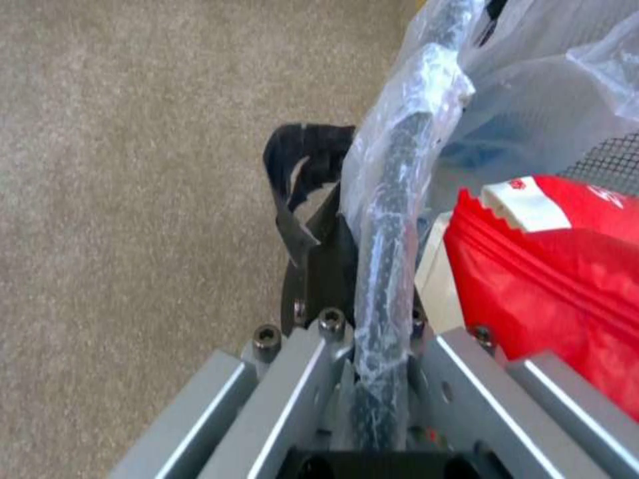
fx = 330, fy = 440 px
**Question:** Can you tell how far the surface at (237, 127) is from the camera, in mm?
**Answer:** 457 mm.

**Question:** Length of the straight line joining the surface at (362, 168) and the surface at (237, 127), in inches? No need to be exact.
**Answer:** 15 in.

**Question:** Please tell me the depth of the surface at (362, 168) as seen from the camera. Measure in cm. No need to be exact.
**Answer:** 12 cm.

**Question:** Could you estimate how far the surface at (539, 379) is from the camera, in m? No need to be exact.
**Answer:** 0.08 m.

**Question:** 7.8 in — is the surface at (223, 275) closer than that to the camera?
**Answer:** No.

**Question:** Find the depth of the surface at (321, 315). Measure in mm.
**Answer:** 105 mm.

